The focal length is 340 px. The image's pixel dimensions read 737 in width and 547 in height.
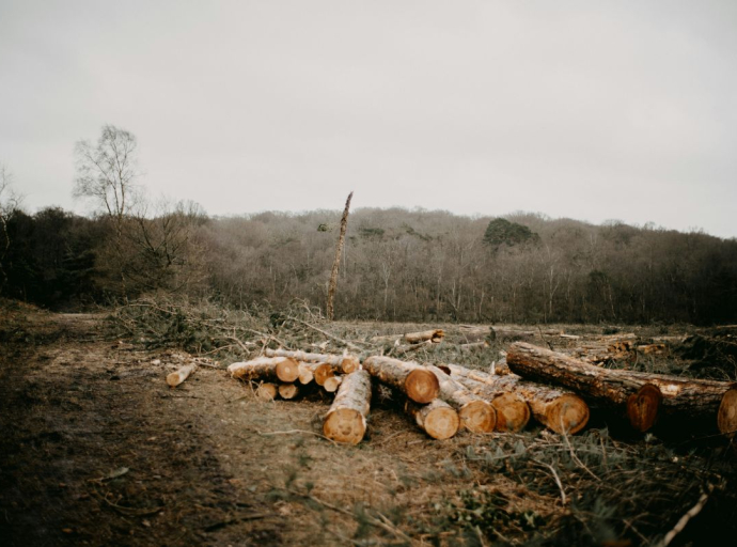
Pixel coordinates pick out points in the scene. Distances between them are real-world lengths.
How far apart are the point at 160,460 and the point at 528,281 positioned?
3344 cm

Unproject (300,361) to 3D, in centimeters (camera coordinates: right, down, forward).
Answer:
(-114, 148, 569)

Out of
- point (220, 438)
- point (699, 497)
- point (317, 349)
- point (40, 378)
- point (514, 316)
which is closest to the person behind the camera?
point (699, 497)

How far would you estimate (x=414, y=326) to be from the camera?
1866 centimetres

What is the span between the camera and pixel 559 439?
11.0 feet

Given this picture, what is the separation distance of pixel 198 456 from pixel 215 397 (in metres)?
1.82

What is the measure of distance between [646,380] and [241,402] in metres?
4.92

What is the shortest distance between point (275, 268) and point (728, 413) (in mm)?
36582

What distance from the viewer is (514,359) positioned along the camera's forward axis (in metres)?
4.52

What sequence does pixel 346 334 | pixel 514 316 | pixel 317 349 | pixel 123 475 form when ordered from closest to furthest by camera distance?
pixel 123 475 → pixel 317 349 → pixel 346 334 → pixel 514 316

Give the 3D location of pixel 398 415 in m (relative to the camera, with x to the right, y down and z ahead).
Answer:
(0.40, 1.87, 4.48)

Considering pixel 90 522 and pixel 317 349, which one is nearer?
pixel 90 522

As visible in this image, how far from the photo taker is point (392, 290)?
33.6 meters

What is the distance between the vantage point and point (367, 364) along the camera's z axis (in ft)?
16.4

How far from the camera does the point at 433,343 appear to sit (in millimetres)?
9484

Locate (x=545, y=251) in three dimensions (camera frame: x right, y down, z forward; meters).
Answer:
(20.34, -2.52, 39.03)

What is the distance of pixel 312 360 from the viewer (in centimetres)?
572

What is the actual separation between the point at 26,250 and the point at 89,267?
5.06 m

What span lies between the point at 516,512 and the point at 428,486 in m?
0.69

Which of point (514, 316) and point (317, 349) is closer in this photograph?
point (317, 349)

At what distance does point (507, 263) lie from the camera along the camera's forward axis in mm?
36656

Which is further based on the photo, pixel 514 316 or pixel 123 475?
pixel 514 316

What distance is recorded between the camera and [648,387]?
3361 millimetres
